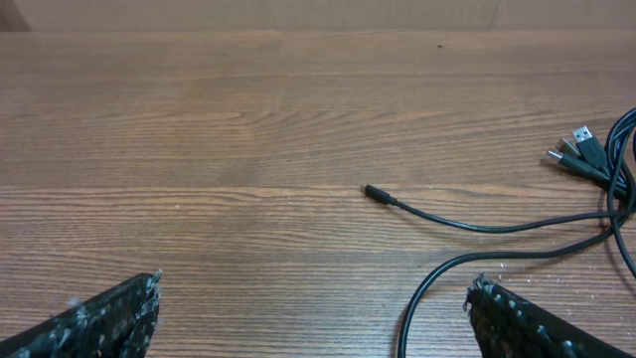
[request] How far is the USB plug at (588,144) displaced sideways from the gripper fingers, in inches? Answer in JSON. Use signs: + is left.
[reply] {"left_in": -10.1}
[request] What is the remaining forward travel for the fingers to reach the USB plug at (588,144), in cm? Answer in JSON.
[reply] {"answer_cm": 21.7}
